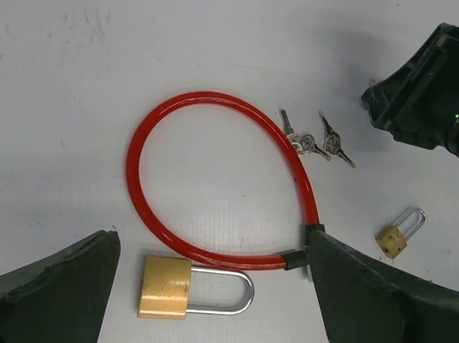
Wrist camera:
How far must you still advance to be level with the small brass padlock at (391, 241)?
The approach-axis offset between the TCP and the small brass padlock at (391, 241) is 12.4 cm.

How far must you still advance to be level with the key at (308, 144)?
The approach-axis offset between the TCP and the key at (308, 144) is 19.8 cm.

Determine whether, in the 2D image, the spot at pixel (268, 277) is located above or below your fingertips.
The spot at pixel (268, 277) appears below the fingertips in the 2D image.

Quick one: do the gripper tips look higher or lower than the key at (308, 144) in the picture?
The gripper tips are lower in the picture.

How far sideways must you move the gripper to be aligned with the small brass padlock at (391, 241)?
The left/right displacement of the small brass padlock at (391, 241) relative to the tool tip is 20.7 cm right.

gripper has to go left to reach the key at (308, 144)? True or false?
false

